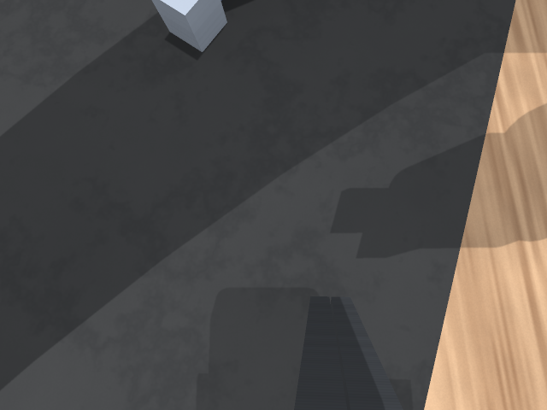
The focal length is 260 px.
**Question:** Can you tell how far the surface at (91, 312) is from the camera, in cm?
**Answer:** Its depth is about 13.0 cm.

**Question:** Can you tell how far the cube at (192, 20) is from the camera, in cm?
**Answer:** Its depth is about 13.0 cm.

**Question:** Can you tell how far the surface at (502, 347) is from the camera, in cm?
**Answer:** Its depth is about 11.1 cm.

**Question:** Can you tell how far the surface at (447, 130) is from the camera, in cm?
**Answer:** Its depth is about 12.9 cm.

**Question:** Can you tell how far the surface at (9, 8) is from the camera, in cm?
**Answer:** Its depth is about 16.2 cm.

